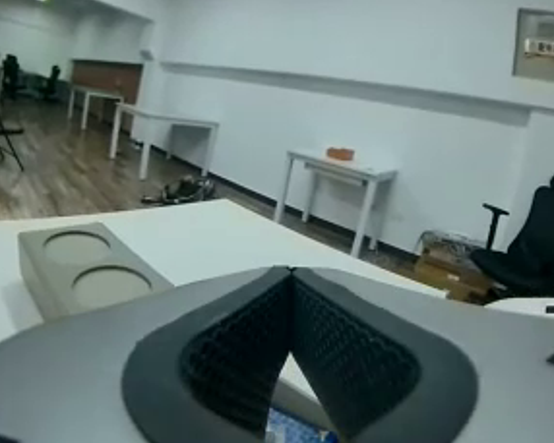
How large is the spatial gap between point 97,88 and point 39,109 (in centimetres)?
139.4

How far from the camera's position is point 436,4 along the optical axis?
1735mm

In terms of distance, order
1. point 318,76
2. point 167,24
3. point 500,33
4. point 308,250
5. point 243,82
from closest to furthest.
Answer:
point 308,250
point 500,33
point 318,76
point 243,82
point 167,24

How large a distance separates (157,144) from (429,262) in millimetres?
3946

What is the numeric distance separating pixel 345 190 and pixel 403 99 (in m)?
0.994

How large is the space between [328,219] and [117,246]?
104.55 inches

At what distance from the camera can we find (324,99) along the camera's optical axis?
262.6 cm

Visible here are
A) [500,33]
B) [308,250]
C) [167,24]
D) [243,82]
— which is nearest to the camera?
[308,250]

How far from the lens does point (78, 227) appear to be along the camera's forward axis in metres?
0.362

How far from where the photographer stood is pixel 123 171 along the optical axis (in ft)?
10.176

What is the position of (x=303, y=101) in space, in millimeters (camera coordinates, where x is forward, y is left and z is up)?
(2761, -264, 1192)

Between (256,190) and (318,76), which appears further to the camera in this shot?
(256,190)

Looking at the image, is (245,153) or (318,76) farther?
(245,153)

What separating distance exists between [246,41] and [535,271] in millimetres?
3395

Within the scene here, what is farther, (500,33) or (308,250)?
(500,33)

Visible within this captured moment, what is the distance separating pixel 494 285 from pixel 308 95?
2.305m

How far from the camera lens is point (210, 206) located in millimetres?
753

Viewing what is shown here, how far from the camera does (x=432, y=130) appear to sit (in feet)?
7.010

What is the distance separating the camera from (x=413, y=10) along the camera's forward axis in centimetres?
185.4

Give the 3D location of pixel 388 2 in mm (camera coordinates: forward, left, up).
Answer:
(1948, -987, 1834)

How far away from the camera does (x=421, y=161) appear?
2.260m

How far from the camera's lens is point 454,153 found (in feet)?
6.847

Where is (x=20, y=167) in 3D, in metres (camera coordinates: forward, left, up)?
(2.255, 2.398, 0.334)
